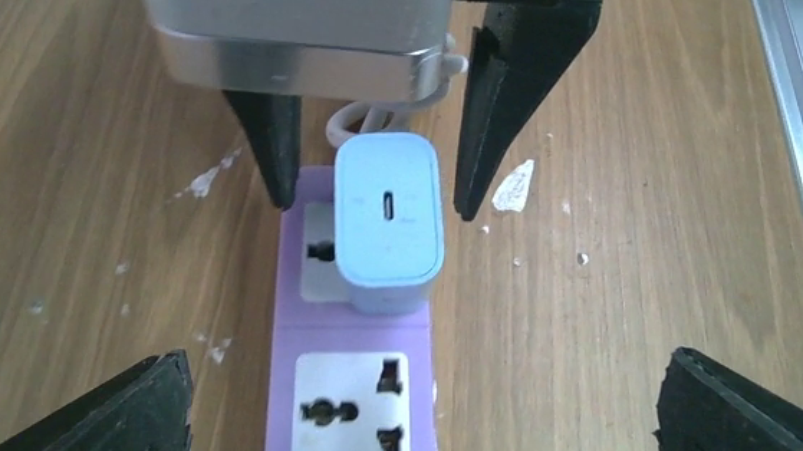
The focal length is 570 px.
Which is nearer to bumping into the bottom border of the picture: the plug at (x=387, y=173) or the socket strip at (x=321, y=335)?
The socket strip

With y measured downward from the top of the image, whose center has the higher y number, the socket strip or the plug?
The socket strip

